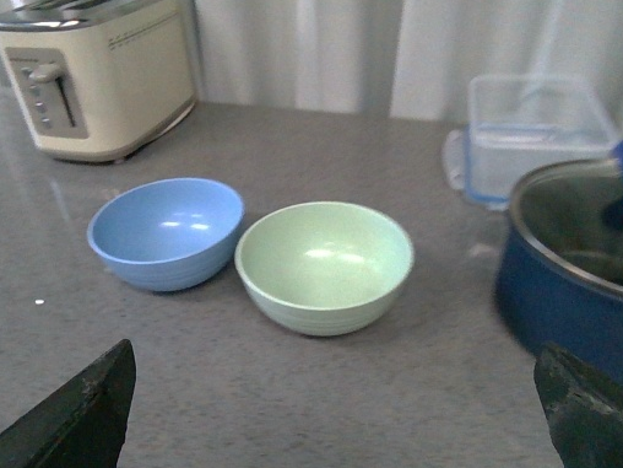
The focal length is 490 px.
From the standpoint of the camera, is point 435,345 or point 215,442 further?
point 435,345

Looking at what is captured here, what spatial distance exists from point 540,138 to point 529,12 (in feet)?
0.497

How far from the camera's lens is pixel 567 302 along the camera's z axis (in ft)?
1.008

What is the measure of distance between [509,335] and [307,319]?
156 mm

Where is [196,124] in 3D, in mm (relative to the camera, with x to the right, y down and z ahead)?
(-173, -164, 731)

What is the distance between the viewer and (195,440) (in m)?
0.301

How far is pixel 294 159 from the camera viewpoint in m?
0.627

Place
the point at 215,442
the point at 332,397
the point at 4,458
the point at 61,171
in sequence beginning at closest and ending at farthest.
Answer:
the point at 4,458 < the point at 215,442 < the point at 332,397 < the point at 61,171

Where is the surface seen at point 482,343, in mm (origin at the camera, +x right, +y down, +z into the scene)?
(125, 80, 362)

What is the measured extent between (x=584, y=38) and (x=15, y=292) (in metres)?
0.681

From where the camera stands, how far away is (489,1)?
2.042ft

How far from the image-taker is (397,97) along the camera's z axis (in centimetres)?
71.1

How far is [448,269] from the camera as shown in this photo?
434 millimetres

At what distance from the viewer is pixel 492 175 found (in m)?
0.499

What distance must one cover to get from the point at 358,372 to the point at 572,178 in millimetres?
216

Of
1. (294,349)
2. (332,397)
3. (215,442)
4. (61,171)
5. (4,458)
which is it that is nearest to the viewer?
(4,458)

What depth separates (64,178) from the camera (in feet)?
1.964

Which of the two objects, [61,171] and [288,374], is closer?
[288,374]

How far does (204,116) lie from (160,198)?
0.328 m

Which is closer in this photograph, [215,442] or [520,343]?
[215,442]

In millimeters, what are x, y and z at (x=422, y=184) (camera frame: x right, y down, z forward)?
(125, -55, 561)

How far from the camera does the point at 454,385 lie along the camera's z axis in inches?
13.09

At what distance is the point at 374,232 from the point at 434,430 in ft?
0.536
